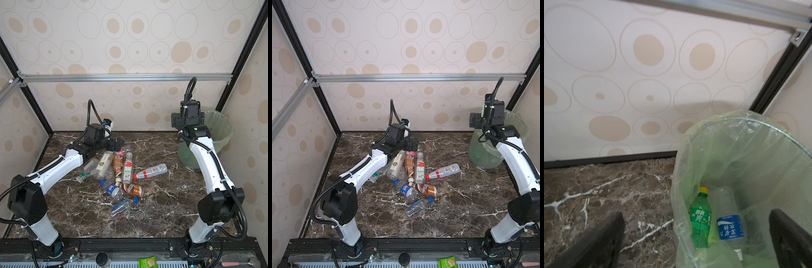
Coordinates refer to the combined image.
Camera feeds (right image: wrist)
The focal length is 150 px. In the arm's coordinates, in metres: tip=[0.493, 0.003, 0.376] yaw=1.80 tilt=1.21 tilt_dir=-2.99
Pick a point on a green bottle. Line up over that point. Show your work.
Green bottle: at (699, 223)
Spot straight below the gripper: (680, 240)
Gap right in the image ≈ 0.073 m
Gap up in the image ≈ 0.069 m
Image right, in the arm's axes = (cos(yaw), sin(yaw)) = (cos(1.80), sin(1.80)) = (-0.227, 0.974)
Image up, in the arm's axes = (-sin(yaw), cos(yaw)) = (-0.974, -0.227)
Move = gap right × image right + gap up × image up = 0.073 × (-0.227, 0.974) + 0.069 × (-0.974, -0.227) = (-0.084, 0.055) m
New position = tip + move = (0.493, 0.003) + (-0.084, 0.055) = (0.409, 0.058) m
Distance to move = √((-0.084)² + 0.055²) = 0.100 m
Already lined up (within 0.02 m)? 0.100 ≥ 0.02, so no
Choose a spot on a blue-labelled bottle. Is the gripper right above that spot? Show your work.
Blue-labelled bottle: at (729, 223)
Spot straight below the gripper: (680, 240)
Gap right in the image ≈ 0.154 m
Gap up in the image ≈ 0.072 m
Image right, in the arm's axes = (cos(yaw), sin(yaw)) = (cos(1.80), sin(1.80)) = (-0.227, 0.974)
Image up, in the arm's axes = (-sin(yaw), cos(yaw)) = (-0.974, -0.227)
Move = gap right × image right + gap up × image up = 0.154 × (-0.227, 0.974) + 0.072 × (-0.974, -0.227) = (-0.105, 0.134) m
New position = tip + move = (0.493, 0.003) + (-0.105, 0.134) = (0.388, 0.137) m
Distance to move = √((-0.105)² + 0.134²) = 0.170 m
Lined up (within 0.02 m)? 0.170 ≥ 0.02, so no
